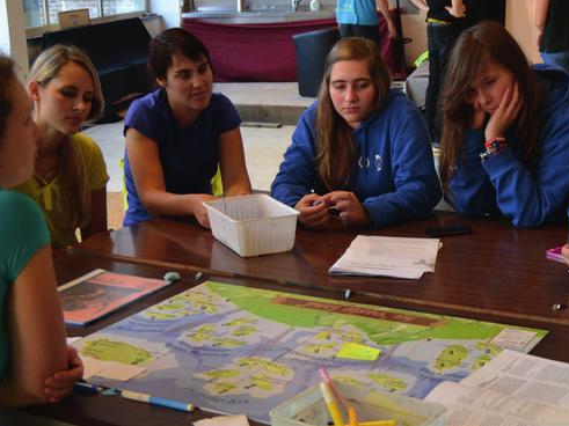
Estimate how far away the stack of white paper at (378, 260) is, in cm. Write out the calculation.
Edge pixels: (338, 258), (437, 262)
Actual size parallel to the image plane ≈ 22.6 cm
Size in the image = √((437 - 338)² + (262 - 258)²) = 99 px
Focal length ≈ 960 px
Distance = focal length × actual size / size in the image = 960 × 22.6 / 99 = 219.2 cm
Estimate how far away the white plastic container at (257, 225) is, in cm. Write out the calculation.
Edge pixels: (206, 214), (299, 214)
Actual size parallel to the image plane ≈ 22.0 cm
Size in the image = 299 - 206 = 93 px
Distance = focal length × actual size / size in the image = 960 × 22.0 / 93 = 227.1 cm
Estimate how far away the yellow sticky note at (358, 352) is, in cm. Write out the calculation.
Edge pixels: (338, 349), (380, 353)
Actual size parallel to the image plane ≈ 7.3 cm
Size in the image = √((380 - 338)² + (353 - 349)²) = 42 px
Distance = focal length × actual size / size in the image = 960 × 7.3 / 42 = 166.9 cm
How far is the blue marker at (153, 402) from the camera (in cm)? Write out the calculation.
Edge pixels: (120, 393), (195, 409)
Actual size parallel to the image plane ≈ 11.9 cm
Size in the image = √((195 - 120)² + (409 - 393)²) = 77 px
Distance = focal length × actual size / size in the image = 960 × 11.9 / 77 = 148.4 cm
